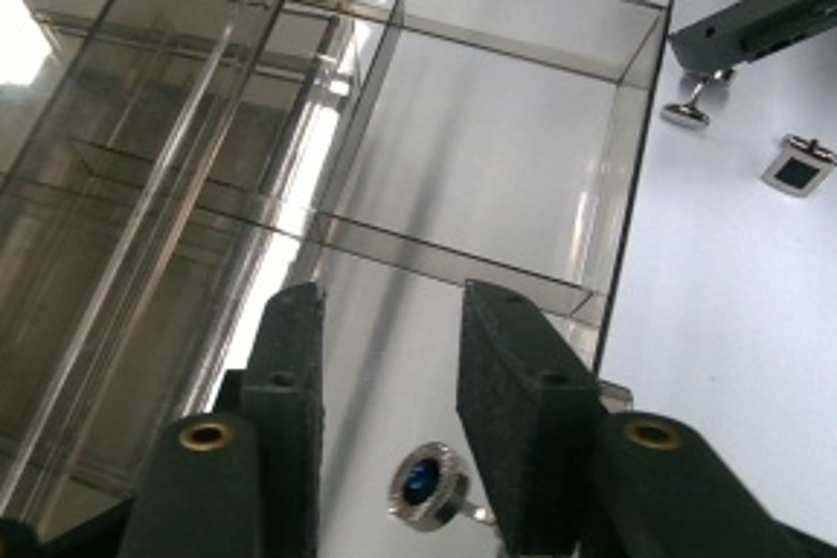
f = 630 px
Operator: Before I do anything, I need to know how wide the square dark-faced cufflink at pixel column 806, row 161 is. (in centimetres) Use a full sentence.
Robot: A gripper closing on the square dark-faced cufflink at pixel column 806, row 161 needs an opening of about 1.6 centimetres.
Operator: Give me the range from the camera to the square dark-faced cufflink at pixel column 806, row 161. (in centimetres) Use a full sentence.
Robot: The square dark-faced cufflink at pixel column 806, row 161 is at a depth of 21.7 centimetres.
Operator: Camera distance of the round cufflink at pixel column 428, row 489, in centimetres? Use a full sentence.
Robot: The estimated depth of the round cufflink at pixel column 428, row 489 from the camera is 13.1 centimetres.
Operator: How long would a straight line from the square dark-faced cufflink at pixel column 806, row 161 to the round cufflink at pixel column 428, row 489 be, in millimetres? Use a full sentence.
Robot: Measured in 3D, the distance from the square dark-faced cufflink at pixel column 806, row 161 to the round cufflink at pixel column 428, row 489 is 189 millimetres.
